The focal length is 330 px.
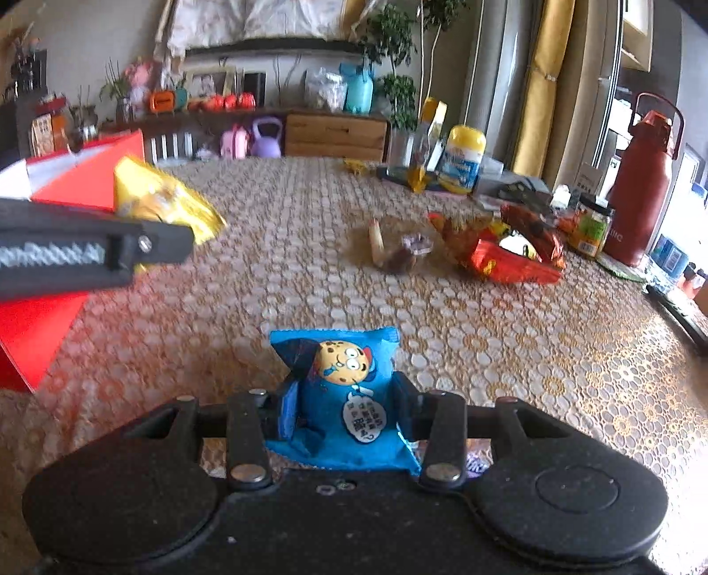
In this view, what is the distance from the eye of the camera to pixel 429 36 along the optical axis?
122.9 centimetres

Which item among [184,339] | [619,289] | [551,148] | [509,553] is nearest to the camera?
[509,553]

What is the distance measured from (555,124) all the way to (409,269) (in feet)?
4.962

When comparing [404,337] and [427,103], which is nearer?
[404,337]

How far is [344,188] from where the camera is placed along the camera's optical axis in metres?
0.449

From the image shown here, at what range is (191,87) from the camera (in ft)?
4.806

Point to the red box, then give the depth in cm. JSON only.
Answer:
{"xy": [84, 177], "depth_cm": 18.1}

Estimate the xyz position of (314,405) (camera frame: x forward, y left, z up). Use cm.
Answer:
(11.8, 1.2, -3.8)

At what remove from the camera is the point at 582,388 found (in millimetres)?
189

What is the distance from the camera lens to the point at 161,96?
1.314 m

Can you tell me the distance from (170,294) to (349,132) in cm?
145.5

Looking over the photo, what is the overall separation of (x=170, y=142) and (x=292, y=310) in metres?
1.872

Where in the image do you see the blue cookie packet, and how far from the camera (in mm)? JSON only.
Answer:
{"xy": [341, 398], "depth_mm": 118}

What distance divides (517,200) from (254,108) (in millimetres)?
1469

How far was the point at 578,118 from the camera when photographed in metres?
1.032

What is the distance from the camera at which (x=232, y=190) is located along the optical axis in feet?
1.350

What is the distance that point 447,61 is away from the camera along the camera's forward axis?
1.316 metres

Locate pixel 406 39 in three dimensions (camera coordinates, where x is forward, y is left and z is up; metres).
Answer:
(1.208, -0.284, 1.278)

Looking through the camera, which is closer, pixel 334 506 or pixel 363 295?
pixel 334 506
